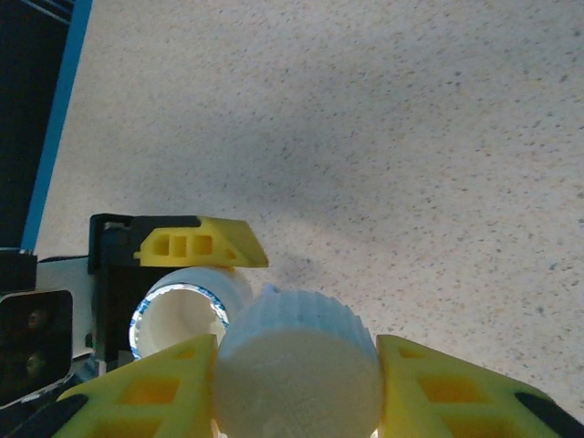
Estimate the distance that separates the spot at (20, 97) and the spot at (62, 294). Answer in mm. 633
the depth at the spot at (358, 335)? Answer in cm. 8
